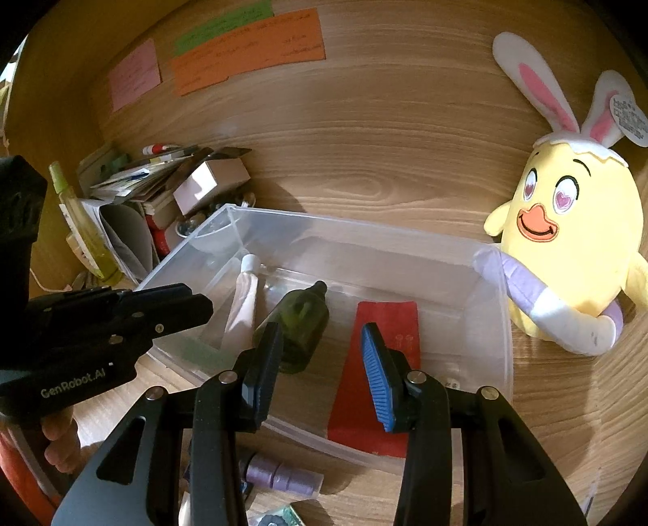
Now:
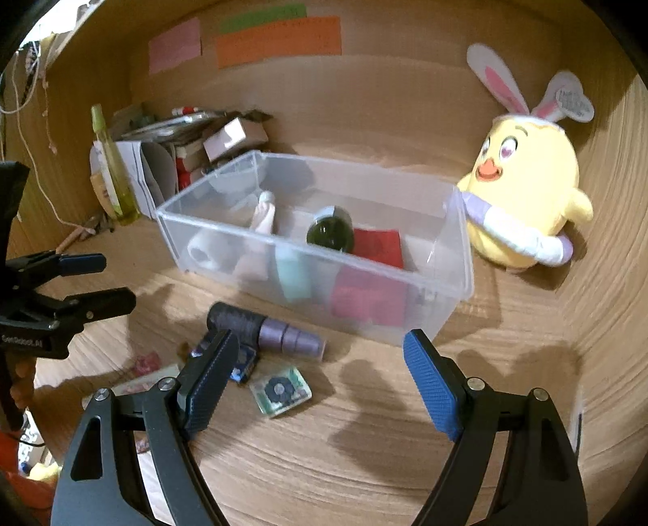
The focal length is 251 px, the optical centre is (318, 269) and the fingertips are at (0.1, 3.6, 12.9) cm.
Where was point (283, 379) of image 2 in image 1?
[276, 518]
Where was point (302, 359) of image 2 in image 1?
[295, 498]
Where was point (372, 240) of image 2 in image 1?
[383, 316]
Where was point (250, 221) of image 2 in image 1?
[233, 296]
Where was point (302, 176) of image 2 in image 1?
[290, 231]
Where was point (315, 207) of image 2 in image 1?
[310, 268]
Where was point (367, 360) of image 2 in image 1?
[371, 492]
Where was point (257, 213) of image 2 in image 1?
[239, 288]
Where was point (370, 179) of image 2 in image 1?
[377, 237]
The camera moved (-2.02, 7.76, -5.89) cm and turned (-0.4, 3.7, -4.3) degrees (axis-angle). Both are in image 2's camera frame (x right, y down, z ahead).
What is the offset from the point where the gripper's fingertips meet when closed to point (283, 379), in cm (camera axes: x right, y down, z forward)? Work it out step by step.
In image 1: (276, 518)
Lens distortion: too large to triangulate
Depth by eye ≈ 15.0 cm
Right of the camera ≈ -2.3 cm
Down from the camera ≈ 7.2 cm
From the fingertips = (right, down, depth) − fingertips = (-2.3, 7.2, 15.0) − (0.1, 3.6, 12.9) = (-2.4, 3.6, 2.1) cm
If I closed now, would that point be between the fingertips? no
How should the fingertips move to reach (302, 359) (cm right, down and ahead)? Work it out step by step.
In image 1: (295, 498)
Lens distortion: too large to triangulate
Depth by eye ≈ 17.4 cm
Right of the camera ≈ -1.2 cm
Down from the camera ≈ 6.6 cm
From the fingertips = (right, down, depth) − fingertips = (-1.2, 6.6, 17.4) − (0.1, 3.6, 12.9) = (-1.3, 3.0, 4.5) cm
If I closed now, would that point be between the fingertips? no
